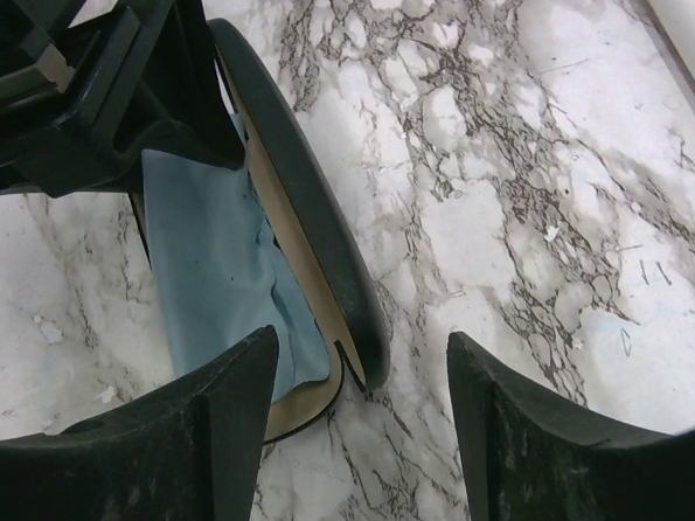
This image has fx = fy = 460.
- the light-blue cloth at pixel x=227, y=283 less than 16 centimetres from the end effector fingertips
- Yep.
